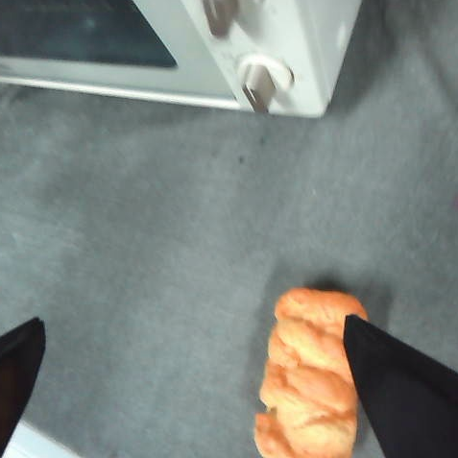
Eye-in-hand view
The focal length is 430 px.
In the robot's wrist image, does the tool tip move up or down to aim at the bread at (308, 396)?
down
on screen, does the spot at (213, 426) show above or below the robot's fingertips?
below
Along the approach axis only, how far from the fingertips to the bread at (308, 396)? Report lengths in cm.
9.1
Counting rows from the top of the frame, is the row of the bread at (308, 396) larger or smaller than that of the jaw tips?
larger
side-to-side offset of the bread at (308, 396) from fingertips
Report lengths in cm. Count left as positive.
-6.4
